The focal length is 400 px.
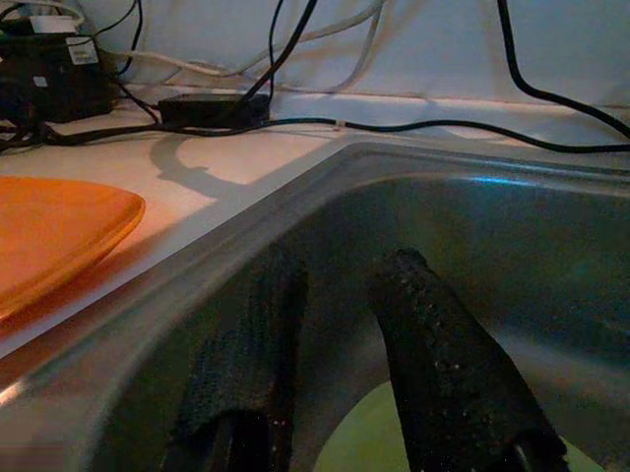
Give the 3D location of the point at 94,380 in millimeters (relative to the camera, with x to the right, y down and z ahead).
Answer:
(-79, 52, 140)

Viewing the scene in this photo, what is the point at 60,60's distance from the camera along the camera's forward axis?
1.674ft

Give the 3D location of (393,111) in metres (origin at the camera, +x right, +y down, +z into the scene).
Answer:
(0.082, -0.129, 0.412)

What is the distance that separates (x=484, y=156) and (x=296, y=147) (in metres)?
0.173

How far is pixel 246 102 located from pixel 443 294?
417 mm

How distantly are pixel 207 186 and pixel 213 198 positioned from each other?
0.082 ft

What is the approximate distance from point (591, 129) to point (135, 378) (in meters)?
0.381

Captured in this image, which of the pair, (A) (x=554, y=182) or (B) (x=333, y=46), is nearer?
(A) (x=554, y=182)

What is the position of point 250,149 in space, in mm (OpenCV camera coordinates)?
(-64, -83, 388)

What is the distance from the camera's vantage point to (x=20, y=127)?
1.498ft

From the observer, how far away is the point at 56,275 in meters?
0.169

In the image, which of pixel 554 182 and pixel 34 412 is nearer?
pixel 34 412

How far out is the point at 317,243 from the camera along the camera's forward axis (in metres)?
0.276

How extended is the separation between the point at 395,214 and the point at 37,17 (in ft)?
1.749

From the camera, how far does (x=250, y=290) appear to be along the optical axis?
0.078 m

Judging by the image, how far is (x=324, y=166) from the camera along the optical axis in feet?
1.097

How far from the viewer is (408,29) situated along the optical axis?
0.377 meters

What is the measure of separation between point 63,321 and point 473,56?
0.380 m

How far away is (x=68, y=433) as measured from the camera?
122 mm

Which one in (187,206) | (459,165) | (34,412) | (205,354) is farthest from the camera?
(459,165)

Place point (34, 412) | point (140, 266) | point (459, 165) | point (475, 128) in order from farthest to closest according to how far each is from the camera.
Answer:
1. point (475, 128)
2. point (459, 165)
3. point (140, 266)
4. point (34, 412)

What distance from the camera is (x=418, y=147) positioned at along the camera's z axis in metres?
0.357

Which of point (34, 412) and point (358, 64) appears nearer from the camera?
point (34, 412)
